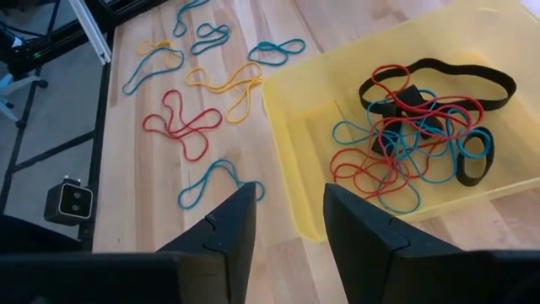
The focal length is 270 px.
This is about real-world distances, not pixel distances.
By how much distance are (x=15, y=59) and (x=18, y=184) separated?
1.624m

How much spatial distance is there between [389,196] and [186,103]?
31.2 cm

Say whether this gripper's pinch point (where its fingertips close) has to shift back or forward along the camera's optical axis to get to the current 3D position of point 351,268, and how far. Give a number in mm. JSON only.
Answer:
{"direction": "back", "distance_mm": 28}

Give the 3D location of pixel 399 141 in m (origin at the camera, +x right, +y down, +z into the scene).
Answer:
(0.133, -0.009, 0.280)

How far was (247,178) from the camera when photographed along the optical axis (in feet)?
1.091

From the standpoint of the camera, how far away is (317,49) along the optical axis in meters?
0.386

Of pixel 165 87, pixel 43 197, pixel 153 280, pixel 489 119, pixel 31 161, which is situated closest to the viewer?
pixel 153 280

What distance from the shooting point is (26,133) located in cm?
201.0

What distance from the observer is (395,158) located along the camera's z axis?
0.911ft

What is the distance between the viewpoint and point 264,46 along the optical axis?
42.3 cm

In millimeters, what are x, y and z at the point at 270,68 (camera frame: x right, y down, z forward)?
(2, -118, 399)

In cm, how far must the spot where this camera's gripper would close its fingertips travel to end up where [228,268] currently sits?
5.3

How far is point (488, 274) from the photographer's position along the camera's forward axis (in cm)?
3.7

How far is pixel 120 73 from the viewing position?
515mm

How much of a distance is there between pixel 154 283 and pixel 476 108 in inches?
12.99

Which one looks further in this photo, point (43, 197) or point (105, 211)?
point (43, 197)

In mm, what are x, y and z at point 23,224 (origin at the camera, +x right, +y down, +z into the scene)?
(-644, 194, 711)

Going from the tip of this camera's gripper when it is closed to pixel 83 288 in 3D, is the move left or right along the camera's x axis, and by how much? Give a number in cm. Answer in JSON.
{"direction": "left", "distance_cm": 3.4}

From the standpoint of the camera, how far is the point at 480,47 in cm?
30.5

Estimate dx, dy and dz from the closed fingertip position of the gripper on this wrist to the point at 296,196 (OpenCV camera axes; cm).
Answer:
(1.7, 2.7, 16.1)

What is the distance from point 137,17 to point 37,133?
195.9 centimetres

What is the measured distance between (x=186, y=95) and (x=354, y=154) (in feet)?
0.893

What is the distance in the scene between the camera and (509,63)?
0.278 meters

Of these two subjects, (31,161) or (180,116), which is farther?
(31,161)

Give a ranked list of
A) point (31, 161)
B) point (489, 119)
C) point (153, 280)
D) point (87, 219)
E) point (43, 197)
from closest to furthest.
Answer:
point (153, 280)
point (489, 119)
point (87, 219)
point (43, 197)
point (31, 161)

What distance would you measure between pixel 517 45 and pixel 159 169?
0.429 metres

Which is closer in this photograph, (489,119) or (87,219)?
(489,119)
